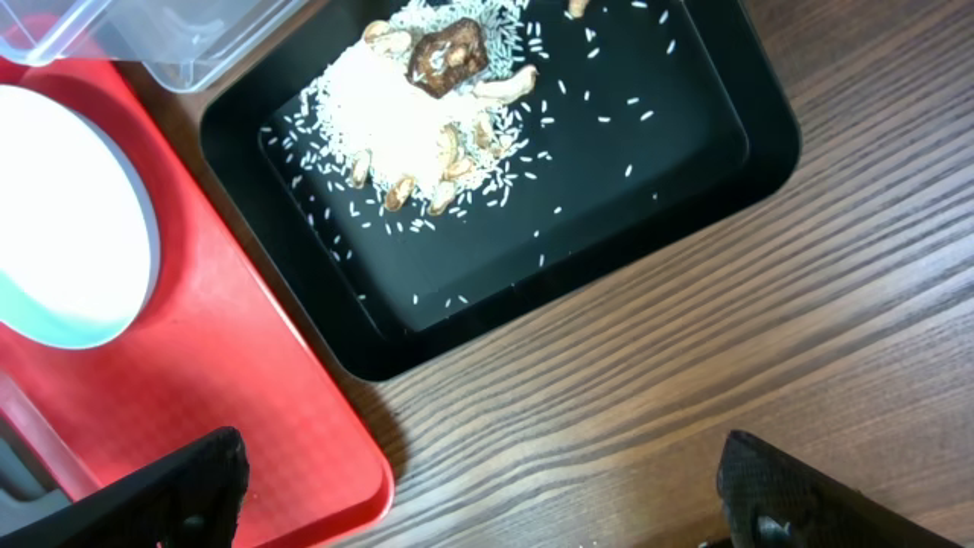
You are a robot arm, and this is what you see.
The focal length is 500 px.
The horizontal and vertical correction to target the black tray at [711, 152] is 119 mm right and 21 mm up.
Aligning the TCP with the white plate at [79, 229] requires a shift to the left.
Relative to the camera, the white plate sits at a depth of 355 mm.
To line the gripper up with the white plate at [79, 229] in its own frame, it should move 294 mm left and 47 mm down.
